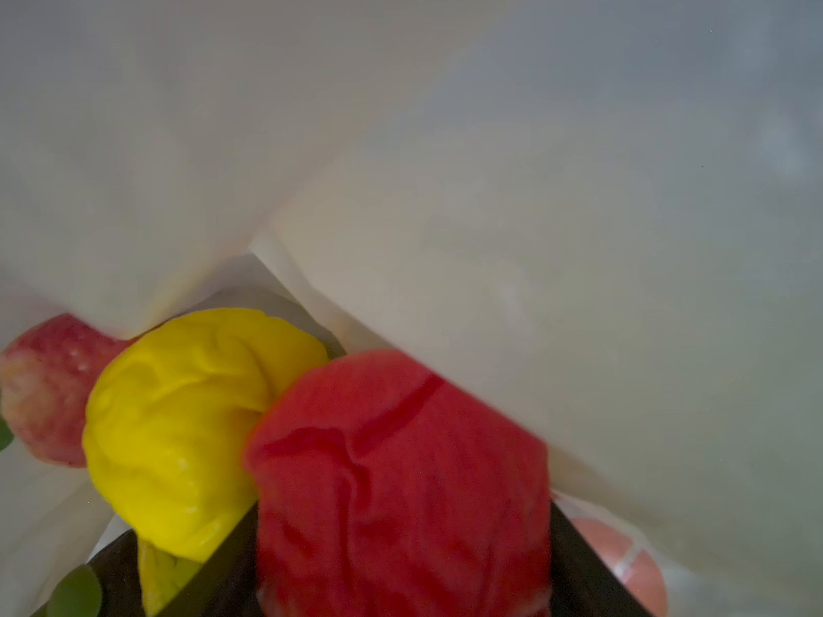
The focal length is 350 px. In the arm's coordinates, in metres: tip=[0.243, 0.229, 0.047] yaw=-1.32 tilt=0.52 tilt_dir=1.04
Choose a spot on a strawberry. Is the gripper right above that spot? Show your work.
Strawberry: at (45, 389)
Spot straight below the gripper: (401, 496)
Offset right in the image ~ -0.121 m
Offset up in the image ~ 0.021 m
Image right, in the arm's axes = (cos(yaw), sin(yaw)) = (cos(-1.32), sin(-1.32)) = (0.248, -0.969)
Image up, in the arm's axes = (-sin(yaw), cos(yaw)) = (0.969, 0.248)
Move = offset right * image right + offset up * image up = -0.121 * (0.248, -0.969) + 0.021 * (0.969, 0.248) = (-0.010, 0.122) m
Target = tip + move = (0.243, 0.229) + (-0.010, 0.122) = (0.233, 0.351) m
Distance to move = sqrt((-0.010)**2 + 0.122**2) = 0.122 m
Lined up (within 0.02 m)? 0.122 >= 0.02, so no
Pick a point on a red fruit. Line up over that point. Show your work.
Red fruit: at (403, 443)
Spot straight below the gripper: (401, 496)
Offset right in the image ~ 0.007 m
Offset up in the image ~ 0.024 m
Image right, in the arm's axes = (cos(yaw), sin(yaw)) = (cos(-1.32), sin(-1.32)) = (0.248, -0.969)
Image up, in the arm's axes = (-sin(yaw), cos(yaw)) = (0.969, 0.248)
Move = offset right * image right + offset up * image up = 0.007 * (0.248, -0.969) + 0.024 * (0.969, 0.248) = (0.025, -0.001) m
Target = tip + move = (0.243, 0.229) + (0.025, -0.001) = (0.268, 0.228) m
Distance to move = sqrt(0.025**2 + (-0.001)**2) = 0.025 m
Lined up before the move (within 0.02 m)? 0.025 >= 0.02, so no
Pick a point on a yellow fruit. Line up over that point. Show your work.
Yellow fruit: at (178, 427)
Spot straight below the gripper: (401, 496)
Offset right in the image ~ -0.048 m
Offset up in the image ~ 0.023 m
Image right, in the arm's axes = (cos(yaw), sin(yaw)) = (cos(-1.32), sin(-1.32)) = (0.248, -0.969)
Image up, in the arm's axes = (-sin(yaw), cos(yaw)) = (0.969, 0.248)
Move = offset right * image right + offset up * image up = -0.048 * (0.248, -0.969) + 0.023 * (0.969, 0.248) = (0.010, 0.052) m
Target = tip + move = (0.243, 0.229) + (0.010, 0.052) = (0.253, 0.281) m
Distance to move = sqrt(0.010**2 + 0.052**2) = 0.053 m
Lined up before the move (within 0.02 m)? 0.053 >= 0.02, so no
